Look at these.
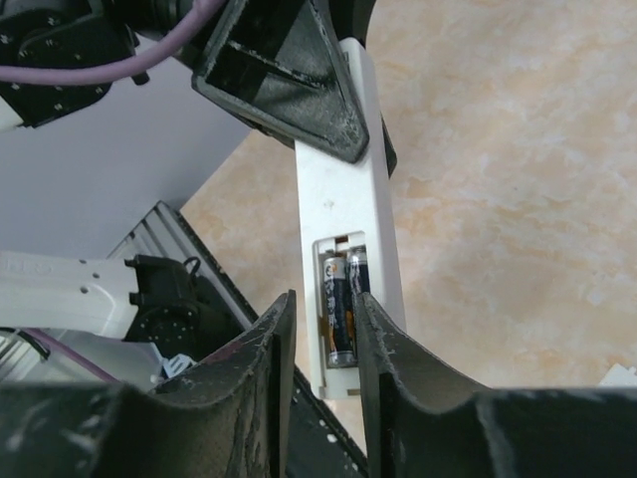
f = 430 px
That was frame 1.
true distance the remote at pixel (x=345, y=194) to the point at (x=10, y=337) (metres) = 0.839
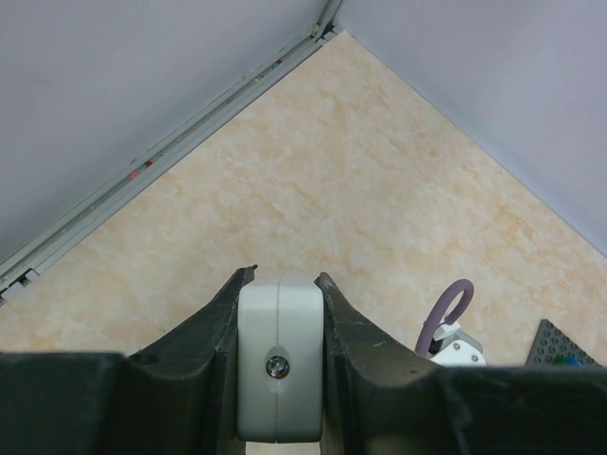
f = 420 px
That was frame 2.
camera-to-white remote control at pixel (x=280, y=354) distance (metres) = 0.093
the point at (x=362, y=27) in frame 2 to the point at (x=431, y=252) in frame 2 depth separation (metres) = 0.123
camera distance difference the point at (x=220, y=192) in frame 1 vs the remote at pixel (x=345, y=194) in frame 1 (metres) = 0.512
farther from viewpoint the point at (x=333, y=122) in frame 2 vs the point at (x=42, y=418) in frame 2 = point at (x=333, y=122) in frame 2
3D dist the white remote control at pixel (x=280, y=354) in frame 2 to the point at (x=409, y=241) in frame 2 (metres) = 0.549
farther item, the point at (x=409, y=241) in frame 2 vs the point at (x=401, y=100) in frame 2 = point at (x=401, y=100) in frame 2
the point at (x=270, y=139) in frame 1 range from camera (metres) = 0.681
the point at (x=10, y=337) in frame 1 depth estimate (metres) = 0.772
